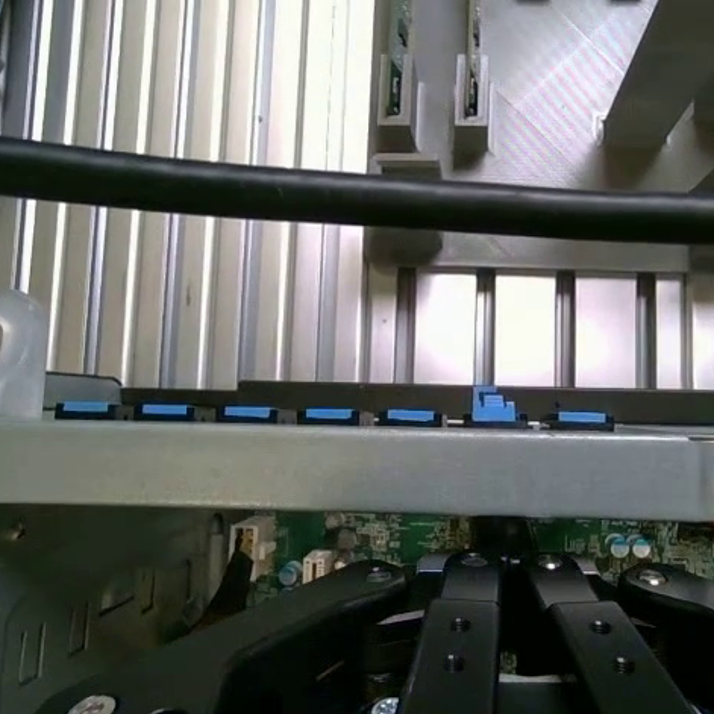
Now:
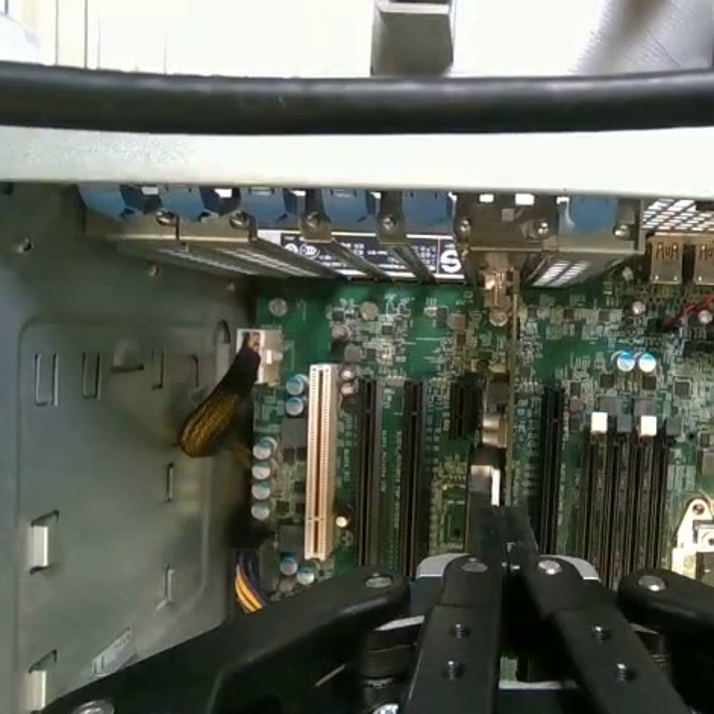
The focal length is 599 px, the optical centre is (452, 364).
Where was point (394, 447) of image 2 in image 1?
hidden
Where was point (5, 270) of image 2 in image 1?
out of view
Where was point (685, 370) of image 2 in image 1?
[681, 552]
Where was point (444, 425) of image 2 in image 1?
hidden
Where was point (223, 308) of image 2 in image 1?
hidden
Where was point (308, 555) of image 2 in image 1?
out of view
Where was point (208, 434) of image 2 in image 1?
hidden
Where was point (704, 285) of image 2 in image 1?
hidden
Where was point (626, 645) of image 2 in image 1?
on the gripper
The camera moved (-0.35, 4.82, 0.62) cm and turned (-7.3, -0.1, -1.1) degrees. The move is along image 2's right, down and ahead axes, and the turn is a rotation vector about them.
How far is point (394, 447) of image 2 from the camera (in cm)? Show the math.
Match in image 1: hidden, so can't triangulate
Depth by eye: about 27.0 cm
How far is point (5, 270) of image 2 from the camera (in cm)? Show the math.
Match in image 1: out of view, so can't triangulate
Depth by eye: about 13.6 cm
